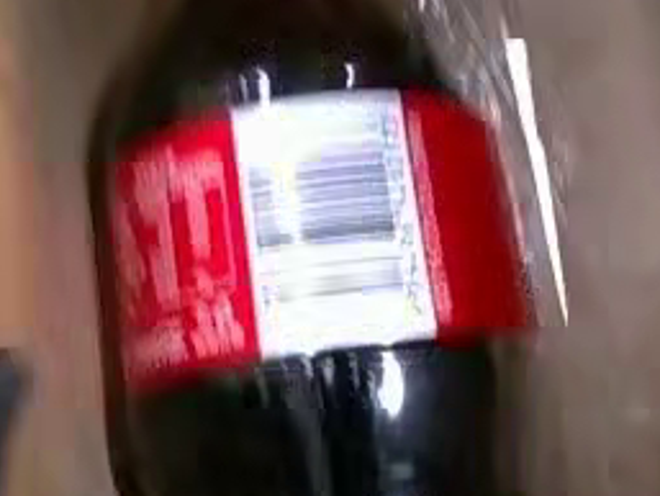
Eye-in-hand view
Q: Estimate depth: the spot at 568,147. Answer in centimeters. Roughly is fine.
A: about 16 centimeters
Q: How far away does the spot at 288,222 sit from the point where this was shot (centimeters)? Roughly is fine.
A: about 13 centimeters
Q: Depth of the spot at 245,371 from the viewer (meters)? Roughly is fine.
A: about 0.12 meters
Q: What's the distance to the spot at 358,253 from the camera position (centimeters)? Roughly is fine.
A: about 13 centimeters
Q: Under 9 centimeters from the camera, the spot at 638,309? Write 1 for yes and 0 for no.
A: 0
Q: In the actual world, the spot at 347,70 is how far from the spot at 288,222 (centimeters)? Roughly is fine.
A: about 2 centimeters
